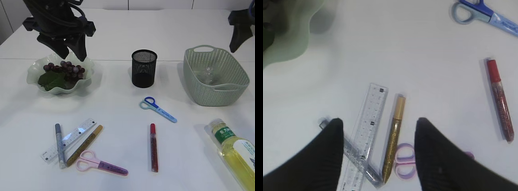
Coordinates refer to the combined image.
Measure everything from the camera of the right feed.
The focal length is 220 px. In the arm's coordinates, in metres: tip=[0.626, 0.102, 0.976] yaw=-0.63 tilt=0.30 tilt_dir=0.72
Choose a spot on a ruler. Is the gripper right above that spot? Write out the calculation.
Ruler: pixel (369, 132)
Where the gripper would land: (368, 85)
Offset right in the picture ~ 0.002 m
Offset up in the picture ~ -0.070 m
Picture right, in the arm's axes = (cos(yaw), sin(yaw)) = (cos(-0.63), sin(-0.63)) = (0.808, -0.589)
Picture up, in the arm's axes = (-sin(yaw), cos(yaw)) = (0.589, 0.808)
Move = offset right * picture right + offset up * picture up = 0.002 * (0.808, -0.589) + (-0.070) * (0.589, 0.808) = (-0.040, -0.058) m
Goal = tip + move = (0.626, 0.102) + (-0.040, -0.058) = (0.586, 0.044) m
Length of the move = sqrt((-0.040)**2 + (-0.058)**2) = 0.070 m
Lined up (within 0.02 m)? 0.070 >= 0.02, so no
